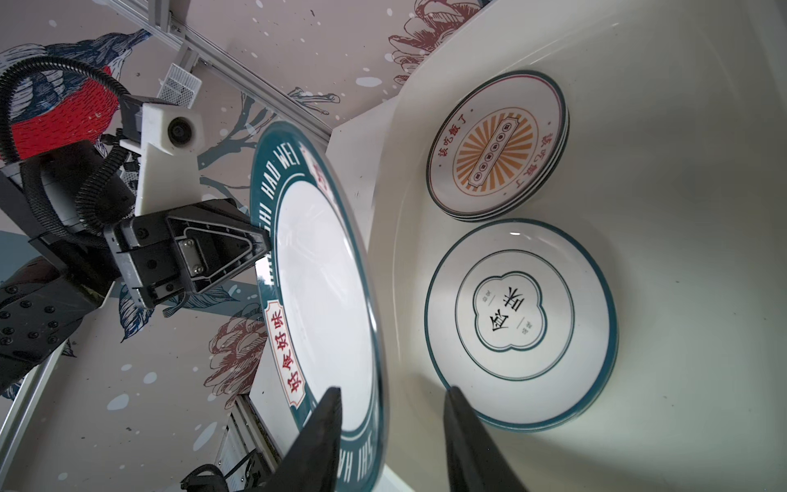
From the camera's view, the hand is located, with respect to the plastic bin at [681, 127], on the left.
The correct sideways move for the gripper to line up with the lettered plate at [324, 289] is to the left.
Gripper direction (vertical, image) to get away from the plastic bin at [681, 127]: down.
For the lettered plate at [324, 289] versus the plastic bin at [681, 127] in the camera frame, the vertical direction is down.
